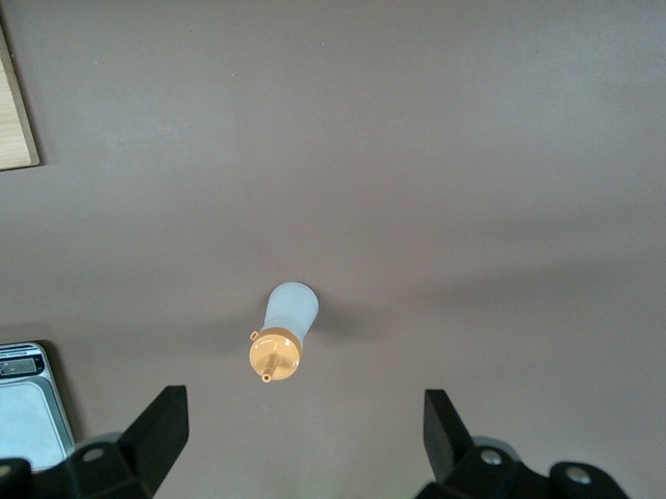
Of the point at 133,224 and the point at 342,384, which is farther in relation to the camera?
the point at 342,384

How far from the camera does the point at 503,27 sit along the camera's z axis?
484 mm

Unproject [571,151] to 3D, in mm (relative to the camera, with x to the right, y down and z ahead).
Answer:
(304, -129, 514)

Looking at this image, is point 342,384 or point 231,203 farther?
point 342,384

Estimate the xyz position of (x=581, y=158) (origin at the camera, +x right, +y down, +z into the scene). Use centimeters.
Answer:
(31.7, -12.0, 51.6)

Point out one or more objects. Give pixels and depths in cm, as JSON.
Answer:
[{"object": "bottle", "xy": [283, 335], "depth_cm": 41.9}]

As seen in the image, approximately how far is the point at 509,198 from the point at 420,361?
26.0cm

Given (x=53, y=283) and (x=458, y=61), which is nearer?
(x=458, y=61)

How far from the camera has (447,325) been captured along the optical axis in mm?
573

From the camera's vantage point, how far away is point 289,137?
52.2cm

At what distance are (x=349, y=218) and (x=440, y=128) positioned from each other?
165 millimetres

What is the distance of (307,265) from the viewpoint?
0.56m

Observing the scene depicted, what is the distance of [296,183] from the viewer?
53.5 centimetres

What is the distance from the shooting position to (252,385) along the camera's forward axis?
60.4cm

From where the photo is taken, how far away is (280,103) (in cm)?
51.2

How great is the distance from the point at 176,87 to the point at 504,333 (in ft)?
1.82

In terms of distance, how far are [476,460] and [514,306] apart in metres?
0.51

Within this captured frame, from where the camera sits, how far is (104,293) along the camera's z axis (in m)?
0.58
